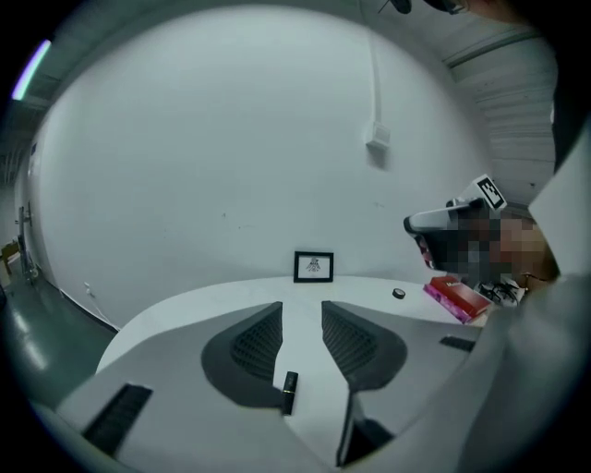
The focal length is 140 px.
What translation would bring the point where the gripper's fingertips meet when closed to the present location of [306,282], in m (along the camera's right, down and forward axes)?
(0.022, 0.116, 0.382)

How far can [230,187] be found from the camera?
1.362 feet

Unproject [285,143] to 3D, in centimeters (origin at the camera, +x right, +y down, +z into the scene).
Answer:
(-3.9, -30.1, 40.7)

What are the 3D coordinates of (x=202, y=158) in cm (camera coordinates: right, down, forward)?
(-31.3, -25.5, 37.2)

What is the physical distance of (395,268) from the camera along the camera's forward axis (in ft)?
2.063

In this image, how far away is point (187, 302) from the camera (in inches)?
12.05

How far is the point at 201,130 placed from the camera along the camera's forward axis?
345 mm

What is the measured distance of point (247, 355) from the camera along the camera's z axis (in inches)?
2.42

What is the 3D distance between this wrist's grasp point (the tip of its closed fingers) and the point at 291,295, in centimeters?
33.8

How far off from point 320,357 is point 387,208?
0.581 metres

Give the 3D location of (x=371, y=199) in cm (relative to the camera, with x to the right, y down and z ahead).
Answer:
(29.3, -14.5, 50.7)

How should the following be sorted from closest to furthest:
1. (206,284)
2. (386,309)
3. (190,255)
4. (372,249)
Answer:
(386,309)
(190,255)
(206,284)
(372,249)

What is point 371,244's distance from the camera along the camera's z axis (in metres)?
0.560

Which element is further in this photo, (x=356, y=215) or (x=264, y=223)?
(x=356, y=215)

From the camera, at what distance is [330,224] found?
0.504 m

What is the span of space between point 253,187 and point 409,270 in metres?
0.887

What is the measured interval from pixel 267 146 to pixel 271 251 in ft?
1.178

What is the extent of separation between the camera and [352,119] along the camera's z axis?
41.3 cm

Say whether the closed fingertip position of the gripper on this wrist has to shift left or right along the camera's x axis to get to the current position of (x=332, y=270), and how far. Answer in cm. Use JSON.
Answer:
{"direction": "right", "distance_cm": 12.7}

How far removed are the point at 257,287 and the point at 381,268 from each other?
0.568 m

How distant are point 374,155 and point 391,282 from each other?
0.542 meters

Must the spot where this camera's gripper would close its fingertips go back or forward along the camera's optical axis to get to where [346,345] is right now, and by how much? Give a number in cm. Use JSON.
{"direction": "back", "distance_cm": 3.9}

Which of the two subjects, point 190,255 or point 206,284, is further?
point 206,284

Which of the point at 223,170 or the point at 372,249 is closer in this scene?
the point at 223,170

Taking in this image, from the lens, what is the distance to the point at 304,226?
1.609 feet

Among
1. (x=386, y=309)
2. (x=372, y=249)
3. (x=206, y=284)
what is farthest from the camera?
(x=372, y=249)

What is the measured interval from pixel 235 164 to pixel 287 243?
12.53 inches
